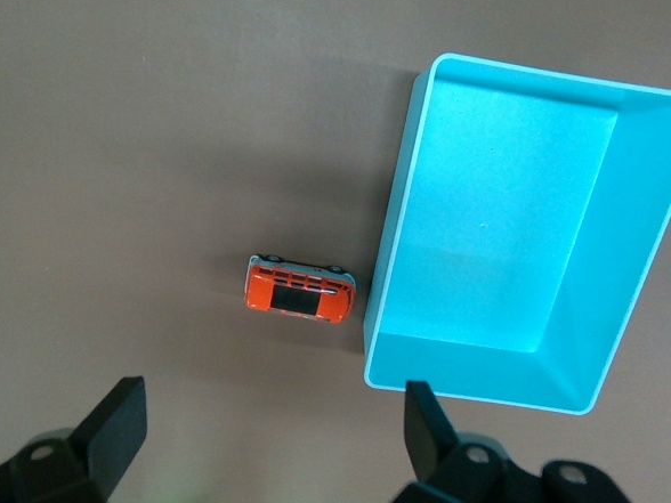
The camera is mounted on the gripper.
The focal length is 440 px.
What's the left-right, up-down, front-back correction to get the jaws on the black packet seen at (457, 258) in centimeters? There isn't a black packet in this view.
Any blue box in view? yes
